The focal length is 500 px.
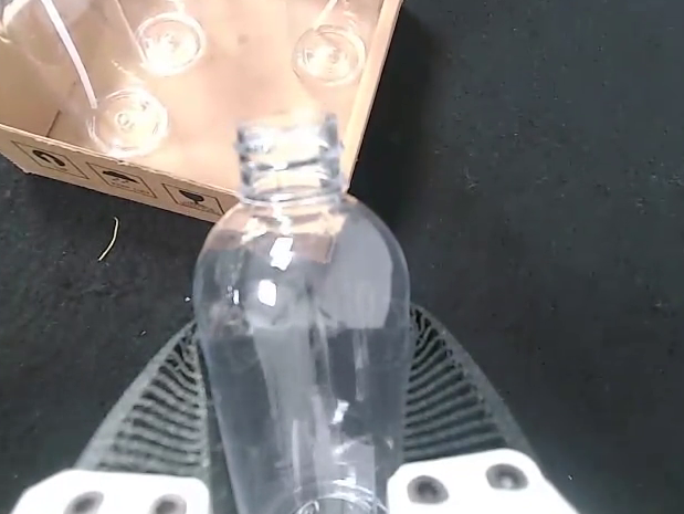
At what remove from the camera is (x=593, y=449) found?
21.3 centimetres

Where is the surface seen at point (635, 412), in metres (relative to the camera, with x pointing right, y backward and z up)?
(0.126, -0.218, -0.067)

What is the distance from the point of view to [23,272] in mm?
225

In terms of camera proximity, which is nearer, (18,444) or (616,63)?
(18,444)

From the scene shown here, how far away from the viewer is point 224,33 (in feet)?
0.860

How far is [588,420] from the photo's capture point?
21.6cm

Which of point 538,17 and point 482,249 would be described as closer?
point 482,249

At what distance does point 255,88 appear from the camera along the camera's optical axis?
25.4 cm

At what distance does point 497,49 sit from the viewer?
0.270 meters

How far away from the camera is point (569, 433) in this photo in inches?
8.43

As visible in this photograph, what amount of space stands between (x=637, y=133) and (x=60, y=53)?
282 mm

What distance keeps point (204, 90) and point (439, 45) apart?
126 mm

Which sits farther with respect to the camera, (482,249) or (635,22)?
(635,22)

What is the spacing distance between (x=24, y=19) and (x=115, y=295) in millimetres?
112

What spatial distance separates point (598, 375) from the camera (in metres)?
0.222

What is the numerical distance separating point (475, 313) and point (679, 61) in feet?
0.610

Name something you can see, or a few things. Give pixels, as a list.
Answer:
- clear bottle (296,293)

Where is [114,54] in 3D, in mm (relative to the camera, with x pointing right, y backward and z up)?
(-115, -254, 102)
